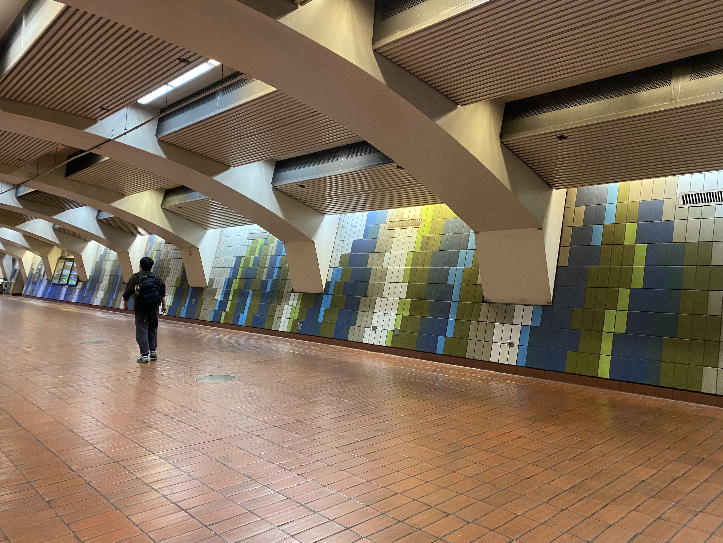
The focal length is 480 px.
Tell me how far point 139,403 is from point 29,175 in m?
10.5

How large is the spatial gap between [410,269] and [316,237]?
269cm

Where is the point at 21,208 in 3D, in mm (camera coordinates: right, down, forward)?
(-11618, -2168, 16484)

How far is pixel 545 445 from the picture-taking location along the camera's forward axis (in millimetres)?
4055

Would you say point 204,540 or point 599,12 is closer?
point 204,540

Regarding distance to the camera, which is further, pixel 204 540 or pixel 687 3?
pixel 687 3

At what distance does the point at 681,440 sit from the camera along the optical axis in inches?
174

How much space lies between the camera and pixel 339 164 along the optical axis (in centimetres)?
907

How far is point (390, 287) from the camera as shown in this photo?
1048 centimetres

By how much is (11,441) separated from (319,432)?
2.27 metres

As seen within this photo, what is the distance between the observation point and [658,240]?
23.9 ft

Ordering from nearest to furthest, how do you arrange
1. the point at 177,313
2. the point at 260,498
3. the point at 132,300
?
the point at 260,498, the point at 177,313, the point at 132,300

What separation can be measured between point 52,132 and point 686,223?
412 inches

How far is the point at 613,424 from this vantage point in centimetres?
488

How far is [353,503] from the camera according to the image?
9.10ft

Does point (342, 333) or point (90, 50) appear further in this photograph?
point (342, 333)

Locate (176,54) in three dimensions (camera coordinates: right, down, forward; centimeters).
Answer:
(-230, -269, 598)

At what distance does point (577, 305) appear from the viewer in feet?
25.4

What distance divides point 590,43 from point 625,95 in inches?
59.7

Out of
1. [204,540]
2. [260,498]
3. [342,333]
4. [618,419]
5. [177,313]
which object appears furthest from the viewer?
[177,313]

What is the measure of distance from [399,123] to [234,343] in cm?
646

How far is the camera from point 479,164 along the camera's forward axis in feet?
20.9

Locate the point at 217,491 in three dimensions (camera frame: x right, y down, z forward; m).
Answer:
(-0.85, 1.30, 2.85)
